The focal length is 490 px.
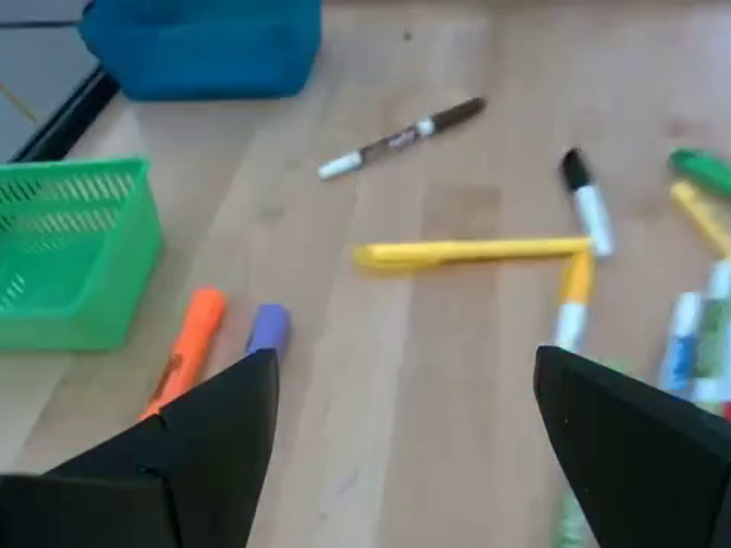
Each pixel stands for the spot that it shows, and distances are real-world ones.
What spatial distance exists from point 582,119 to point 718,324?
0.586ft

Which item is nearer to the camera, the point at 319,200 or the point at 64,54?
the point at 319,200

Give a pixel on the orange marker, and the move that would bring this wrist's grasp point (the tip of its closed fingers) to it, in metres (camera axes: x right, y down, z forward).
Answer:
(183, 350), offset (-0.103, 0.020, 0.145)

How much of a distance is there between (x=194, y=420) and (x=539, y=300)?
0.754 feet

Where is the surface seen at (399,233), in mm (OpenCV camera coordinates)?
(21, -25, 309)

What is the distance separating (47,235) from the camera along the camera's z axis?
0.33 m

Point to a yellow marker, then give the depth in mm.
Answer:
(471, 253), 285 mm

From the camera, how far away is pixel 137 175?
0.29m

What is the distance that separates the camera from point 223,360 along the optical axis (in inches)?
10.49

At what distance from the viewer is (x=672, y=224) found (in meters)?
0.29

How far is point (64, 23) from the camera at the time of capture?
2.49 meters

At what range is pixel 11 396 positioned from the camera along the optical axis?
0.27 metres

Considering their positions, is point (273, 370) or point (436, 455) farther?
point (436, 455)

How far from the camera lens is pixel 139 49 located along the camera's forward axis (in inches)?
14.95

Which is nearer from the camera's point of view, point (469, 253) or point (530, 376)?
point (530, 376)

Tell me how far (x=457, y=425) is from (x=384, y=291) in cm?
8.6

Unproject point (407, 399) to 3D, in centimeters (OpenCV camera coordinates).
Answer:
(2.0, 6.2, 24.1)

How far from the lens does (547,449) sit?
0.22 metres

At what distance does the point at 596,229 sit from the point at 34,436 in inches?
12.80
